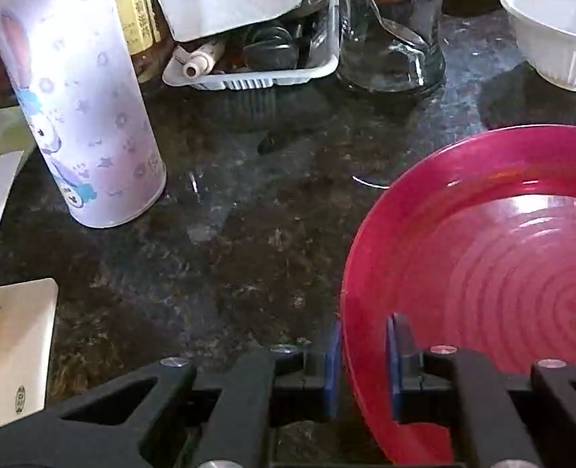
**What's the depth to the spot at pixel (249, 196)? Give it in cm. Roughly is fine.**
28 centimeters

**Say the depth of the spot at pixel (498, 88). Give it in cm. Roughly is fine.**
33 centimeters

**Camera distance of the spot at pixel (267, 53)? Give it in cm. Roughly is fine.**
33 centimeters

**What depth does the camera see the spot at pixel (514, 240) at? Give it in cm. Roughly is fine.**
18 centimeters

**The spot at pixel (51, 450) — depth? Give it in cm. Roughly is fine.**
6 centimeters

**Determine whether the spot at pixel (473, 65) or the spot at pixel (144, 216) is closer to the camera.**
the spot at pixel (144, 216)

